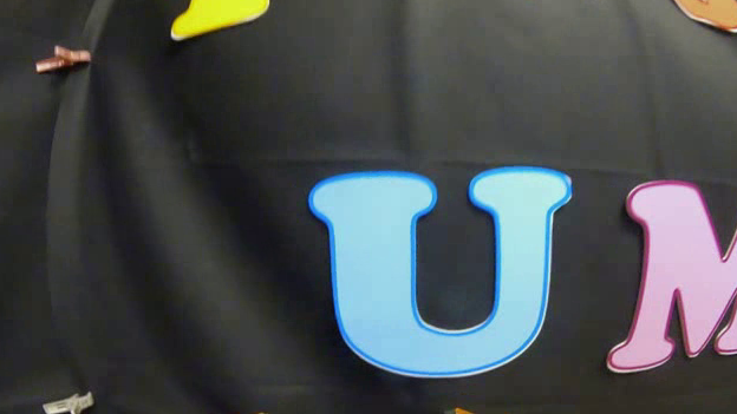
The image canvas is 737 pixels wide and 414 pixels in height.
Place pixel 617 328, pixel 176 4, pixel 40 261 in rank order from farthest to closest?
pixel 176 4 > pixel 40 261 > pixel 617 328

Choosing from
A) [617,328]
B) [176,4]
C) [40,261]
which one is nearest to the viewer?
[617,328]

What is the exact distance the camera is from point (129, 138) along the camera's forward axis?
21.32 inches

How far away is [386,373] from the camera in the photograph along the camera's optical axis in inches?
18.34

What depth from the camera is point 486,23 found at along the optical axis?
0.457m

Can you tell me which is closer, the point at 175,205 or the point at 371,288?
the point at 371,288

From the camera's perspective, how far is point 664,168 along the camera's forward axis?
39.5 centimetres

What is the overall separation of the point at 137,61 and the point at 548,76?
0.680 m

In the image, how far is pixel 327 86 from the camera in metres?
0.502

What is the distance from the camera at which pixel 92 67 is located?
1.841 ft

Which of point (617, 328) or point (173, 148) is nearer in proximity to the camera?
point (617, 328)

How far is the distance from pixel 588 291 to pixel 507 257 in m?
0.126

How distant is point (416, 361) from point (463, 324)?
8.5 cm

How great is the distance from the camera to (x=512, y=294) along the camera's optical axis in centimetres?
44.0

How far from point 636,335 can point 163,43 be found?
92.8 centimetres

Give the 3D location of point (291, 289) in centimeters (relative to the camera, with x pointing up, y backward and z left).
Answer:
(-13.0, -50.6, 10.8)

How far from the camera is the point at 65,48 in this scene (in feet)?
1.711

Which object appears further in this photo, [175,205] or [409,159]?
[175,205]

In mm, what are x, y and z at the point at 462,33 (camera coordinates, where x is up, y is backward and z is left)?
(276, -464, -131)

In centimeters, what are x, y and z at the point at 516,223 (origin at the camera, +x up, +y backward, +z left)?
(-2.0, -44.4, -18.4)

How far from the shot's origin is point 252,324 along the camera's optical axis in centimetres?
50.6

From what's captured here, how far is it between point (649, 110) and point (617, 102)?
2.09 inches
